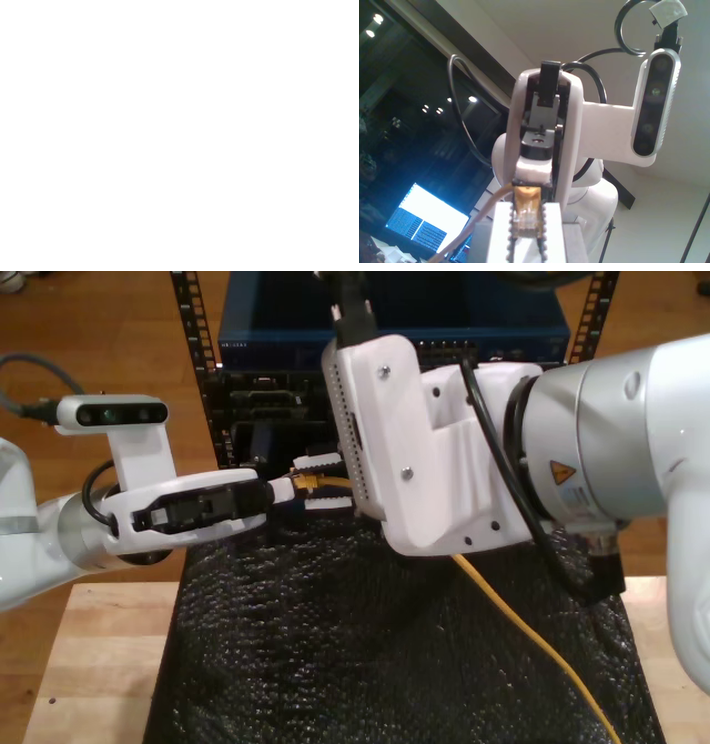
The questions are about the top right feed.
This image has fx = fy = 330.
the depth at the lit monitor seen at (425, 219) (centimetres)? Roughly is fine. Approximately 200 cm.
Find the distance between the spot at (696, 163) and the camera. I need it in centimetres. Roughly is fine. Approximately 286 cm.
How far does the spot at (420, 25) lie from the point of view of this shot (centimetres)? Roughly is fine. Approximately 252 cm.
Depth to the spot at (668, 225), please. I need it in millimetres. Approximately 2910 mm.
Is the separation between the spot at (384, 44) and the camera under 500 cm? Yes.
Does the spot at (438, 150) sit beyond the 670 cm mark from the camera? No.
